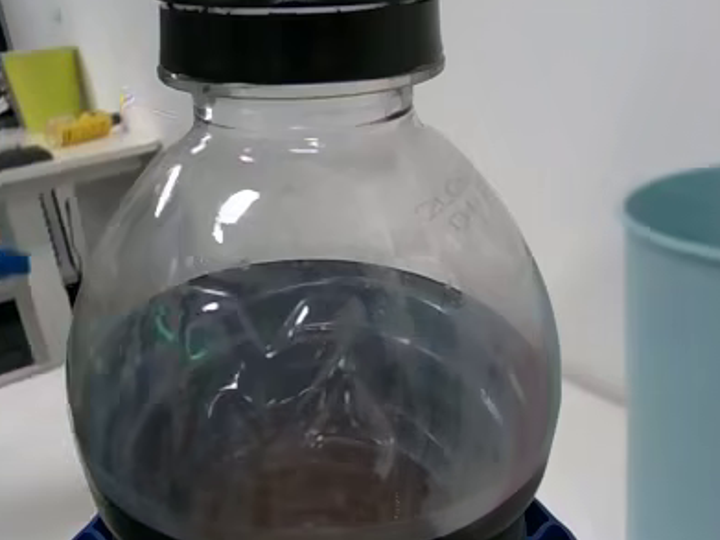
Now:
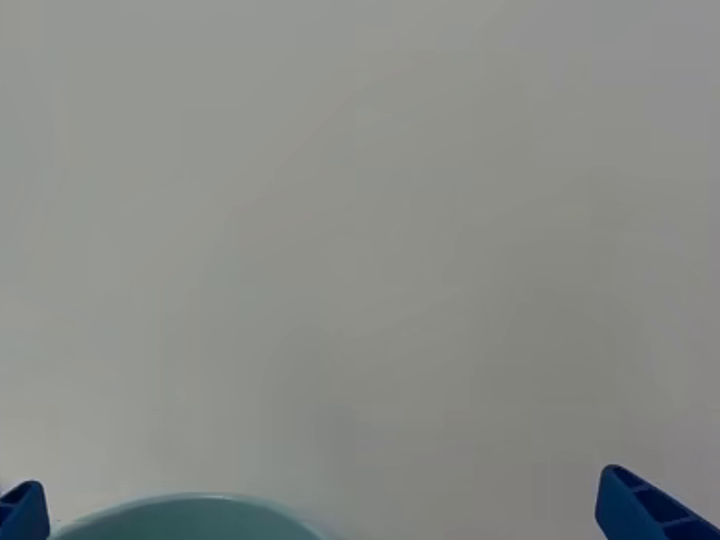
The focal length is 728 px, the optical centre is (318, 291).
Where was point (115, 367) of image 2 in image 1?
[593, 106]
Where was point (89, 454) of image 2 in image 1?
[530, 216]
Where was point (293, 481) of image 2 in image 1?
out of view
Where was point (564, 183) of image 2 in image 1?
out of view
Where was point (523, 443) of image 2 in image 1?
out of view
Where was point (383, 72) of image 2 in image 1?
out of view
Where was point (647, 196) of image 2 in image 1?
out of view
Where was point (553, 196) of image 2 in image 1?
out of view
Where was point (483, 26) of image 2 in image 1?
out of view
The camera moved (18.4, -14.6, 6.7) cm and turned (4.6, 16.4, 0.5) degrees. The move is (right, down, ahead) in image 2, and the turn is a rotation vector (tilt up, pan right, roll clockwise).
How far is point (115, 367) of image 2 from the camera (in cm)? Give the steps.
Same point in image 1: (593, 106)
Lens distortion: small
Without the rotation = (593, 106) rotated by (-4.6, -16.4, -0.5) degrees = (369, 175)
Disparity in x = 369 - 115 = 254 px
Pixels from centre = 369 - 318 = 51 px
Depth = (focal length × move right - pixels from centre × move ahead) / disparity = (728 × 18.4 - 51 × 6.7) / 254 = (13395.2 - 341.7) / 254 = 13053.5 / 254 = 51.4 cm
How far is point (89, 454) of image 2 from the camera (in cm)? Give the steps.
Same point in image 1: (530, 216)
Lens distortion: small
Without the rotation = (530, 216) rotated by (-4.6, -16.4, -0.5) degrees = (315, 276)
Disparity in x = 315 - 89 = 226 px
Pixels from centre = 315 - 318 = -3 px
Depth = (focal length × move right - pixels from centre × move ahead) / disparity = (728 × 18.4 - (-3) × 6.7) / 226 = (13395.2 - (-20.1)) / 226 = 13415.3 / 226 = 59.4 cm
